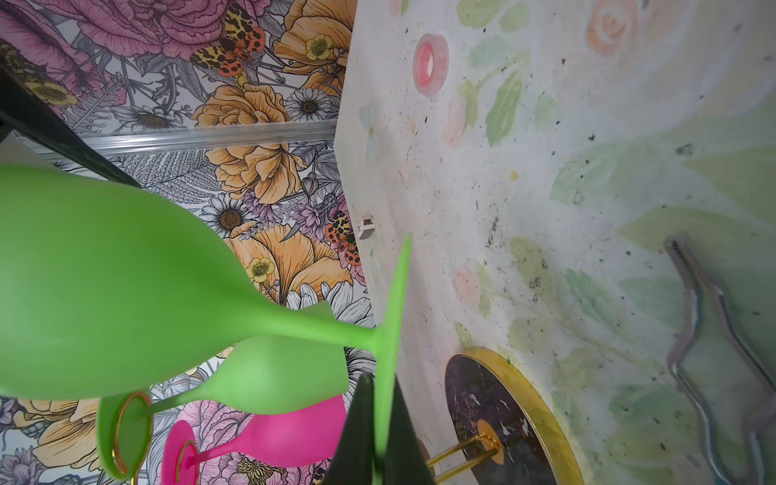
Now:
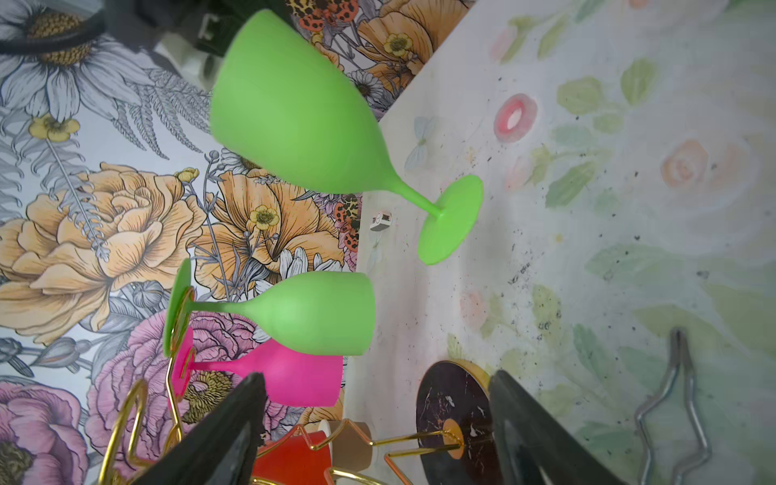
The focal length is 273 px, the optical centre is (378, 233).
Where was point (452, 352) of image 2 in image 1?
[464, 341]
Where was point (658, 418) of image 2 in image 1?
[698, 362]
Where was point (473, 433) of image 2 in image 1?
[505, 431]
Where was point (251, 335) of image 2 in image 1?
hidden
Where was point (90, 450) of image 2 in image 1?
out of view
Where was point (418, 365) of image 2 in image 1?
[441, 365]
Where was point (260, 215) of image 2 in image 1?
[255, 268]
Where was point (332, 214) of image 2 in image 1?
[324, 238]
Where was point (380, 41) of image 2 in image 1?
[301, 53]
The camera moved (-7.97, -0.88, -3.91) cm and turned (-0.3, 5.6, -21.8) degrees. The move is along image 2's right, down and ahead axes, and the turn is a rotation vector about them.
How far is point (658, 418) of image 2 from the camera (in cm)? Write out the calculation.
In image 1: (698, 362)
Lens distortion: small, but non-square pixels can throw off triangulation
Depth ≈ 18.2 cm
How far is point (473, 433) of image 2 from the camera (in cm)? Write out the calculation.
In image 1: (505, 431)
Lens distortion: small, but non-square pixels can throw off triangulation
Depth ≈ 28.8 cm
